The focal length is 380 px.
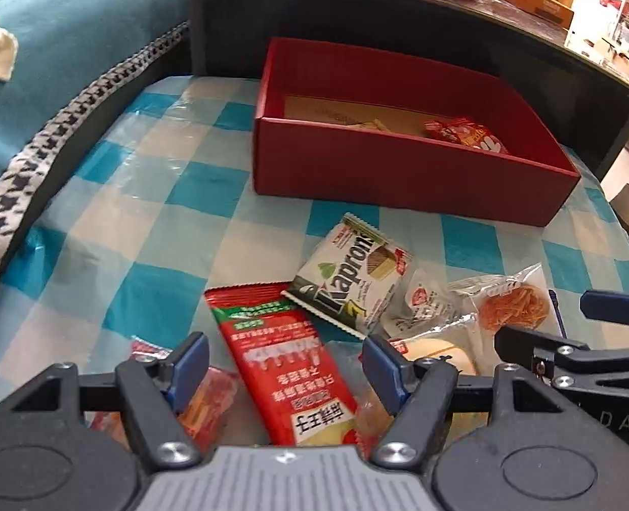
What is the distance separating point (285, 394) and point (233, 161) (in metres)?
0.211

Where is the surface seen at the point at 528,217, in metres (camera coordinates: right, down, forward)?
(0.203, -0.035, 0.314)

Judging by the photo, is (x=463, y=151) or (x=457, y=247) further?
(x=457, y=247)

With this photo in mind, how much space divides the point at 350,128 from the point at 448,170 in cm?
8.5

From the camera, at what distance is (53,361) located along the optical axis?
0.591 ft

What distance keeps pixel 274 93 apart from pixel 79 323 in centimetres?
26.3

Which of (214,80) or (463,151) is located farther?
(214,80)

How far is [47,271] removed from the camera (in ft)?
0.692

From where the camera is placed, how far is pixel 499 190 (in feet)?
0.947

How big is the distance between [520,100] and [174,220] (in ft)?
1.251

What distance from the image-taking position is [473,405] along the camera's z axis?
0.095 m

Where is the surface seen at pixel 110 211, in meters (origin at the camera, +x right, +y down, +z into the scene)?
(-0.153, -0.033, 0.253)

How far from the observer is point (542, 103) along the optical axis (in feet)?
1.329

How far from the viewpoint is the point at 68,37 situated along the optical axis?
22.2 cm

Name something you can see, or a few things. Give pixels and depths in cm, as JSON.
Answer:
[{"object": "checked table", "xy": [160, 185], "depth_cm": 28.2}, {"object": "long red snack packet", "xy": [289, 373], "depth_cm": 19.0}]

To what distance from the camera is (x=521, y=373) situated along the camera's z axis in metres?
0.089

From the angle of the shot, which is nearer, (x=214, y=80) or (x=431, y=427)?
(x=431, y=427)

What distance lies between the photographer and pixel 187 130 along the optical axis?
334 millimetres
